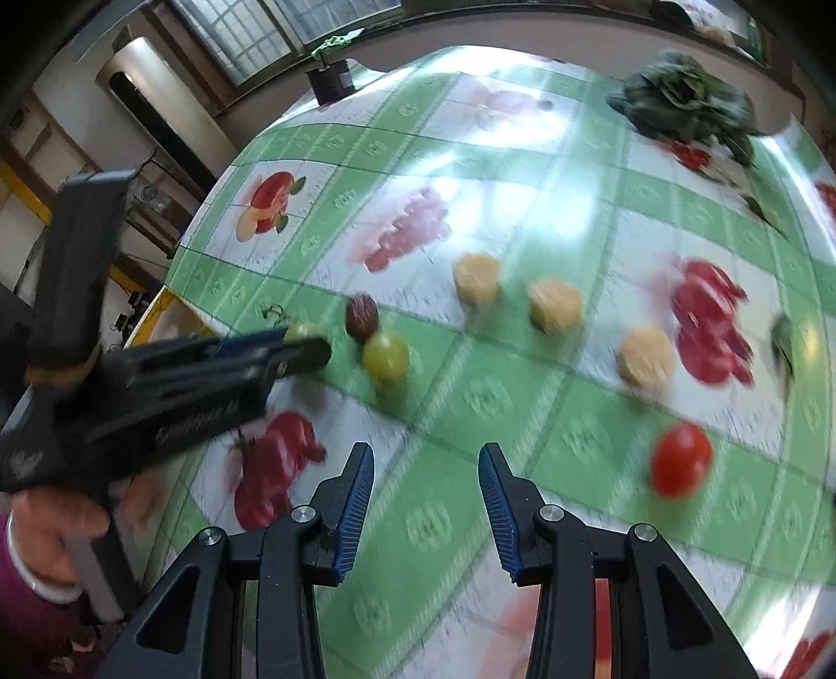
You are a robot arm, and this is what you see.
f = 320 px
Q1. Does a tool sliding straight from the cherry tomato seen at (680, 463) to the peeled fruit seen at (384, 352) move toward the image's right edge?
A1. No.

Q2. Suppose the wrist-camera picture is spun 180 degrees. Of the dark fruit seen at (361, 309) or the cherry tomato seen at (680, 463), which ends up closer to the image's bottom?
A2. The dark fruit.

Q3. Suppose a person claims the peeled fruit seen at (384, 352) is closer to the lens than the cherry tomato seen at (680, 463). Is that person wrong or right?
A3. Wrong.

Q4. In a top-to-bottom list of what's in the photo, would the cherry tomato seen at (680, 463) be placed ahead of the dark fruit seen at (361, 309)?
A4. No.

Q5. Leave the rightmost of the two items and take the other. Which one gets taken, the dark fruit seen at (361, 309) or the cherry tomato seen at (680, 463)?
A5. The dark fruit.

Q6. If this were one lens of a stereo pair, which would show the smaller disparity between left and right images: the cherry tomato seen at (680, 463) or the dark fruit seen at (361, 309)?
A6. The dark fruit.

